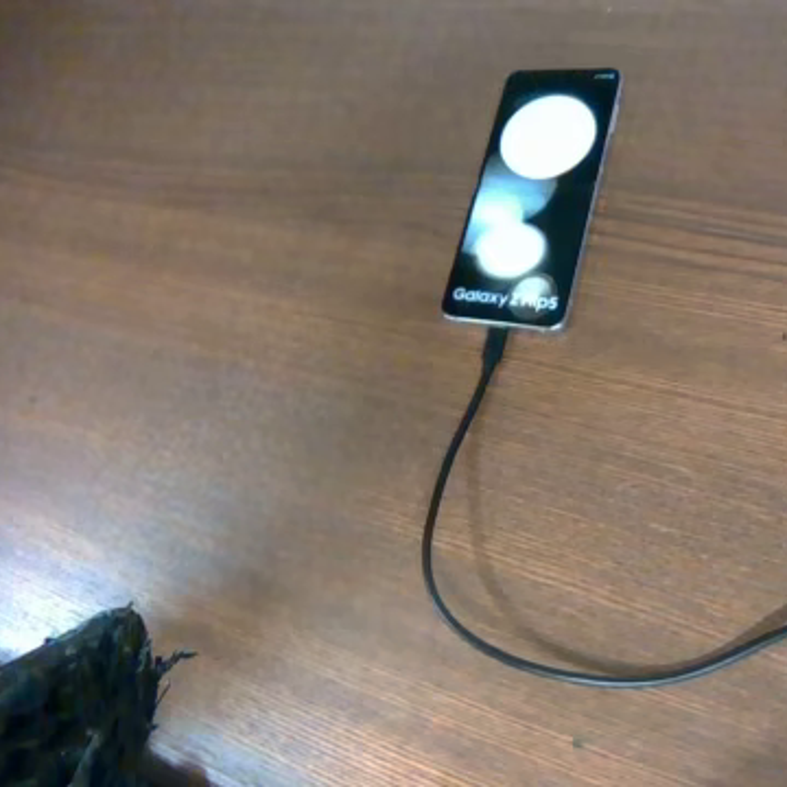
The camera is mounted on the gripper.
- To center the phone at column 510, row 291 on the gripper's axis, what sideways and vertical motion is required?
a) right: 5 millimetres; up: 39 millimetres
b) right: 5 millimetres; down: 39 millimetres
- b
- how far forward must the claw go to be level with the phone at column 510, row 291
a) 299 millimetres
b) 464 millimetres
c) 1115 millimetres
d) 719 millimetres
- a
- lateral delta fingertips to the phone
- Right: 5 millimetres.
